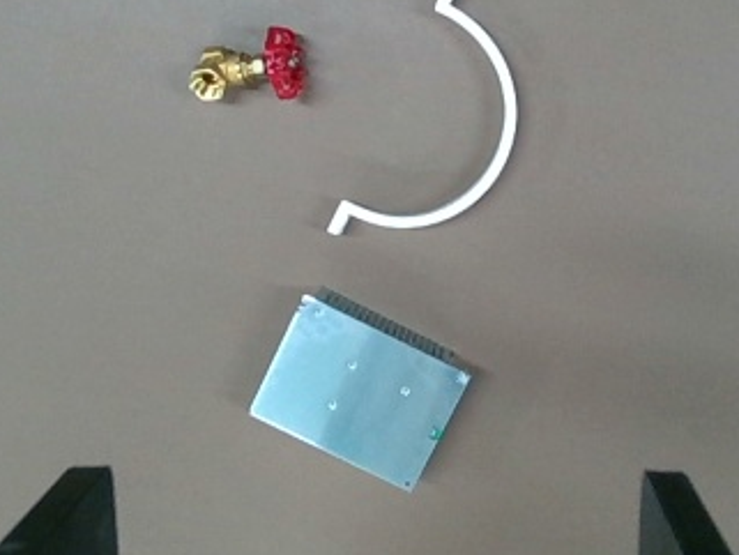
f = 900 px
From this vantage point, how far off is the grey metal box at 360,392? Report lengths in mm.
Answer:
632 mm
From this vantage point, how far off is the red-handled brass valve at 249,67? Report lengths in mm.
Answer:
619 mm
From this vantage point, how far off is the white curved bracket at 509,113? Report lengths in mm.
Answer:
624 mm
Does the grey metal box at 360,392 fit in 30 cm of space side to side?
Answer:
yes
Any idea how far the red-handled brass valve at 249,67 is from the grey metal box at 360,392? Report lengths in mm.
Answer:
241 mm
